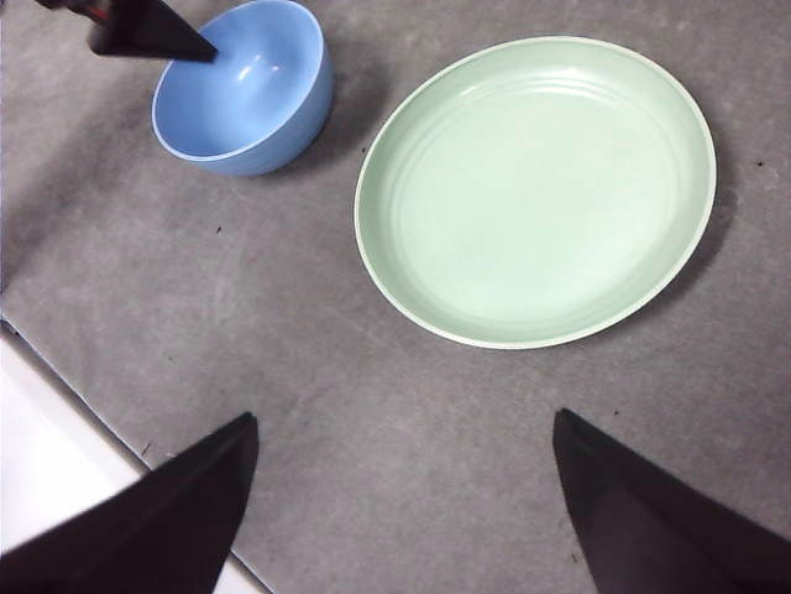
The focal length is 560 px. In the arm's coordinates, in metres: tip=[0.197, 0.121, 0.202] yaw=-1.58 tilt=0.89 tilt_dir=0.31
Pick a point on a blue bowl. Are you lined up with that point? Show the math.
Blue bowl: at (240, 114)
Where the gripper would land if lowered straight down: (536, 511)
Offset right in the picture ≈ -0.197 m
Offset up in the picture ≈ 0.292 m
Picture right, in the arm's axes = (cos(yaw), sin(yaw)) = (cos(-1.58), sin(-1.58)) = (-0.009, -1.000)
Picture up, in the arm's axes = (-sin(yaw), cos(yaw)) = (1.000, -0.009)
Move = offset right × picture right + offset up × picture up = -0.197 × (-0.009, -1.000) + 0.292 × (1.000, -0.009) = (0.294, 0.194) m
Target = tip + move = (0.197, 0.121) + (0.294, 0.194) = (0.491, 0.315) m
Distance to move = √(0.294² + 0.194²) = 0.352 m
Lined up (within 0.02 m)? 0.352 ≥ 0.02, so no
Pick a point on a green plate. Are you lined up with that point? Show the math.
Green plate: at (534, 198)
Where the gripper would land if lowered straight down: (536, 511)
Offset right in the picture ≈ 0.017 m
Offset up in the picture ≈ 0.174 m
Picture right, in the arm's axes = (cos(yaw), sin(yaw)) = (cos(-1.58), sin(-1.58)) = (-0.009, -1.000)
Picture up, in the arm's axes = (-sin(yaw), cos(yaw)) = (1.000, -0.009)
Move = offset right × picture right + offset up × picture up = 0.017 × (-0.009, -1.000) + 0.174 × (1.000, -0.009) = (0.174, -0.019) m
Target = tip + move = (0.197, 0.121) + (0.174, -0.019) = (0.371, 0.102) m
Distance to move = √(0.174² + (-0.019)²) = 0.175 m
Lined up (within 0.02 m)? 0.175 ≥ 0.02, so no
